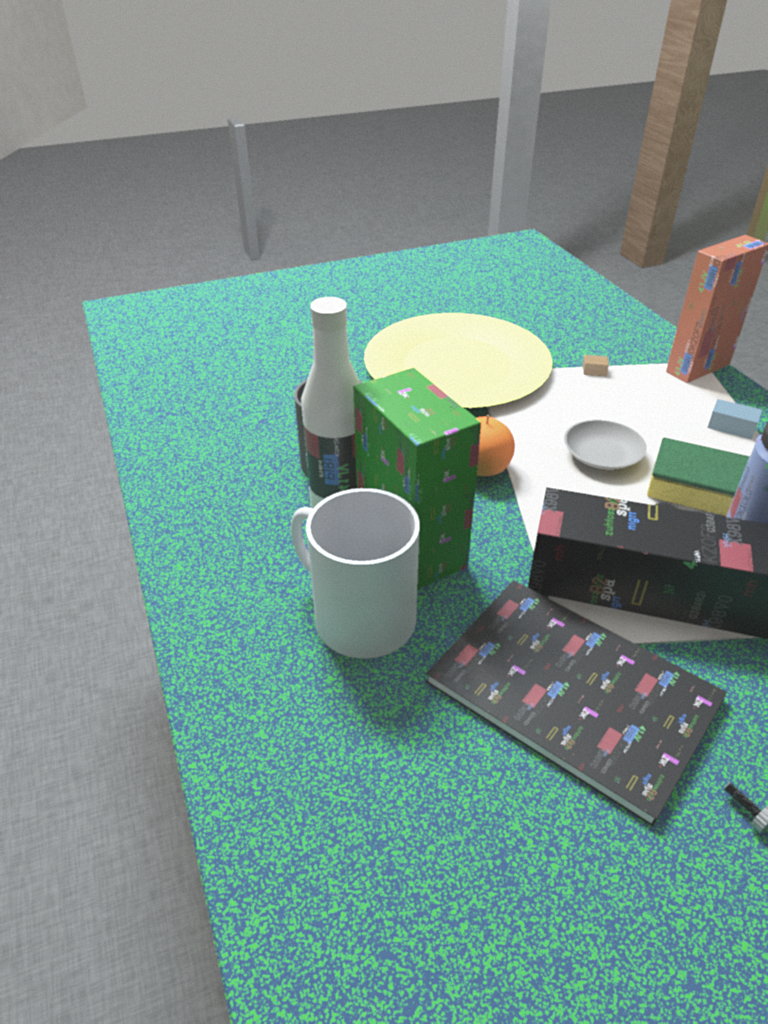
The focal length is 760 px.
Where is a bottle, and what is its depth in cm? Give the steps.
Pixel: (329, 404)
Endpoints: (302, 402), (353, 403)
Span in the image = √((353 - 302)² + (403 - 402)²) = 51 px
Physical span ≈ 4.7 cm
Depth = focal length · physical span / span in the image = 760 · 4.7 / 51 = 70.0 cm
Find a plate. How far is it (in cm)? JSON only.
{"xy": [463, 356], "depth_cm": 102.8}
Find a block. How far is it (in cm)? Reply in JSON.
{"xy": [595, 365], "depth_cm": 98.6}
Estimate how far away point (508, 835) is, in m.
0.535
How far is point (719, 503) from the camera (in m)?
0.778
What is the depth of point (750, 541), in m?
0.649
